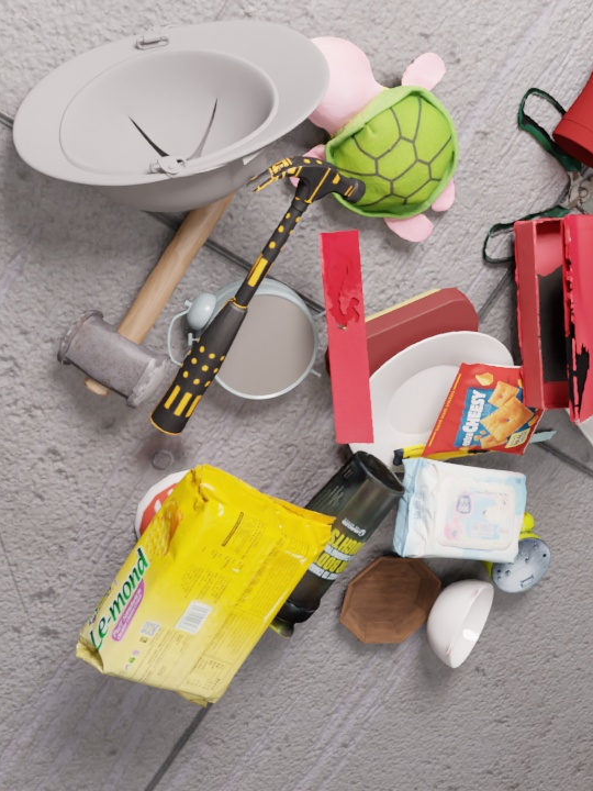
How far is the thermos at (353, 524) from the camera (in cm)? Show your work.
Edges: (391, 471), (271, 628)
Physical size across the view ≈ 22.3 cm
Apparent size = √((391 - 271)² + (628 - 471)²) = 198 px
Focal length ≈ 1010 px
Depth = focal length · physical size / apparent size = 1010 · 22.3 / 198 = 113.8 cm
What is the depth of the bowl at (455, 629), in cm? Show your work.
Edges: (487, 581), (447, 666)
Physical size across the view ≈ 11.8 cm
Apparent size = √((487 - 447)² + (666 - 581)²) = 94 px
Depth = focal length · physical size / apparent size = 1010 · 11.8 / 94 = 126.8 cm
